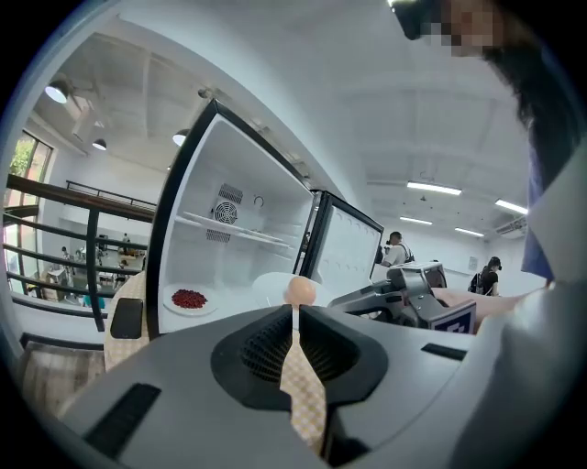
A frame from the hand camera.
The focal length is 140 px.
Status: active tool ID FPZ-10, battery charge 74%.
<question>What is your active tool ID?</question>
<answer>FPZ-10</answer>
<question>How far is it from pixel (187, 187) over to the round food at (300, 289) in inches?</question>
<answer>The distance is about 16.0 inches.</answer>
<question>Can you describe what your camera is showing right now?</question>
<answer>A gripper is in front of an open white refrigerator with a plate of small red food inside, in a bright room with a few people around.</answer>
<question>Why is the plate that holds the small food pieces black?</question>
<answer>That plate is actually white, not black.</answer>
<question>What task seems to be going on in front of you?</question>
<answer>Moving food into or out of a fridge</answer>
